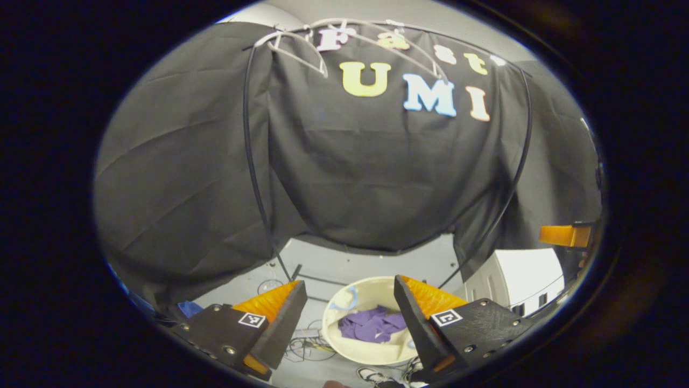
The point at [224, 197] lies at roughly 849mm from the camera.
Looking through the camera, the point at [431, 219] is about 1154mm away.
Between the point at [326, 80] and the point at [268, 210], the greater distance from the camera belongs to the point at [268, 210].
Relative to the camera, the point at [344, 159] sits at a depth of 1052mm.
